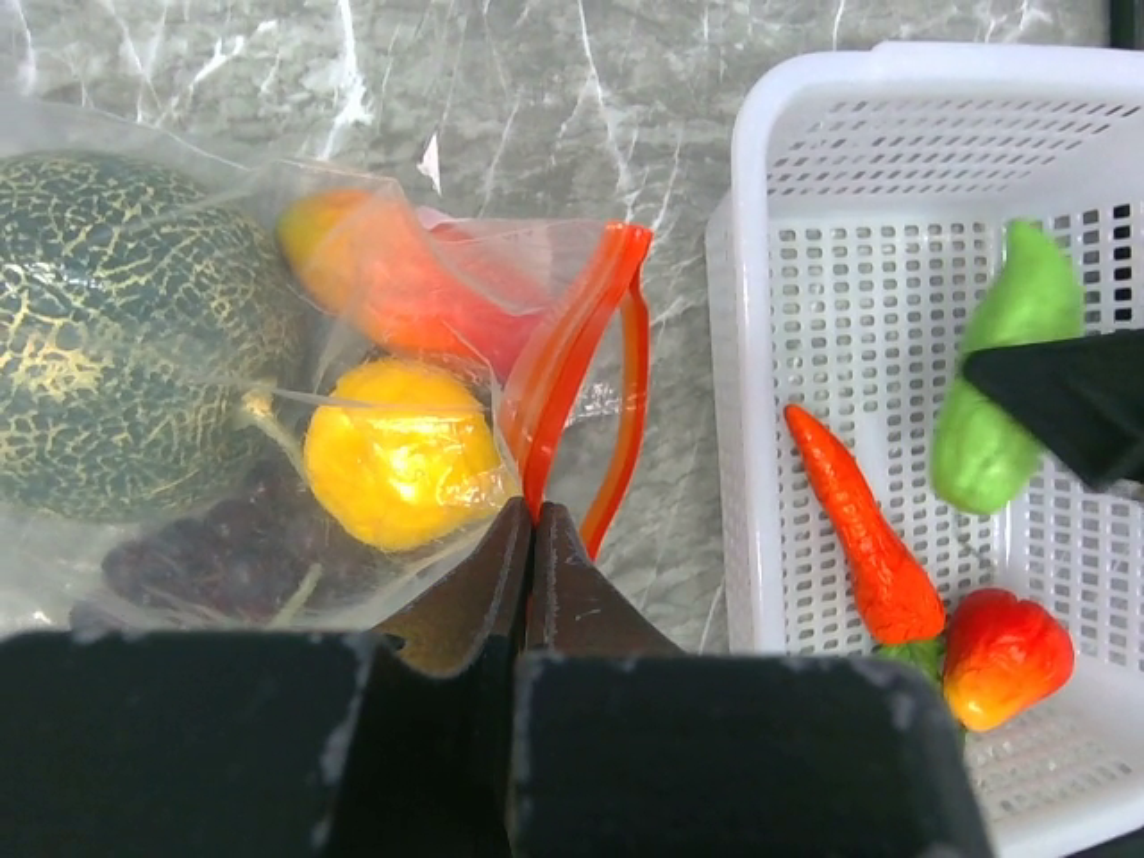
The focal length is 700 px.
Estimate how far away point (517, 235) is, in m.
0.323
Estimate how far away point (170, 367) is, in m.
0.210
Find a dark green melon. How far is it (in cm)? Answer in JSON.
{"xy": [149, 299], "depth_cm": 20.5}
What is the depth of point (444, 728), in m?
0.048
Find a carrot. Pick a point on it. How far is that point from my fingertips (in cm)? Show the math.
Where the fingertips would meet: at (541, 517), depth ≈ 14.9 cm
Carrot: at (896, 594), depth ≈ 36.1 cm
Forward = object depth - fingertip depth = 36.1 - 14.9 = 21.2 cm
Right of the fingertips ≈ 17.5 cm
Down from the fingertips ≈ 6.6 cm
Straight-line distance = sqrt(forward^2 + right^2 + down^2) = sqrt(21.2^2 + 17.5^2 + 6.6^2) = 28.3 cm
